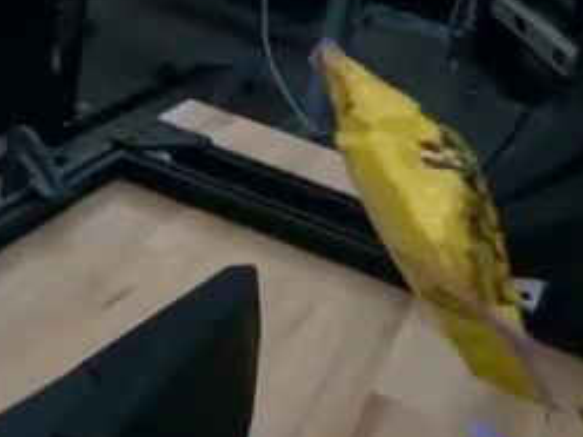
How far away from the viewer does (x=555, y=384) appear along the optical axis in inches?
19.38

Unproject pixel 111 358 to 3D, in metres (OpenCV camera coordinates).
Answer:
(-0.018, 0.014, 0.078)

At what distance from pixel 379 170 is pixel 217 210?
0.460 m

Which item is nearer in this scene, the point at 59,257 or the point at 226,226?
the point at 59,257

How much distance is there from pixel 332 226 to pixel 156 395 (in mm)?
509

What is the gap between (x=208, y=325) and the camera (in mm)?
85

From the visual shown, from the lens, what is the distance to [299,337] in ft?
1.581

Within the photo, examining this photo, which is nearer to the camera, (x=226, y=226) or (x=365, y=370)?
(x=365, y=370)

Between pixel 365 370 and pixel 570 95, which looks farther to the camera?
pixel 365 370

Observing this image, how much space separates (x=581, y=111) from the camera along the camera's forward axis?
19.4cm

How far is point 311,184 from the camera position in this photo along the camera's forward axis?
62.7 centimetres

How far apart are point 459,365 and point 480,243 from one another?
373 mm

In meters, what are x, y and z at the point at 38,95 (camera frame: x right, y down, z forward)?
(-0.743, -0.369, 2.297)

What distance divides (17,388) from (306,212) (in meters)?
0.256

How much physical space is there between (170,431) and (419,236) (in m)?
0.067

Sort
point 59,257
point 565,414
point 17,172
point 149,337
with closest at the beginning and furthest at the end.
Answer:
point 149,337 < point 565,414 < point 59,257 < point 17,172

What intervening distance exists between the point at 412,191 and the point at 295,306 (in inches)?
15.03

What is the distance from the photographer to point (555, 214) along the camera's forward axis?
0.576 ft

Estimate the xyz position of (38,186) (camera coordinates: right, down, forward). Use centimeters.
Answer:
(-16.9, -2.2, 52.8)

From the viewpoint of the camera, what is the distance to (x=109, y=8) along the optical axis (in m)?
3.455

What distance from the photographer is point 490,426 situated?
445 mm

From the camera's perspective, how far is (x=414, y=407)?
44.6 centimetres

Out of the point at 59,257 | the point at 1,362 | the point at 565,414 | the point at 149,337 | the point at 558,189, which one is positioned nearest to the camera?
the point at 149,337
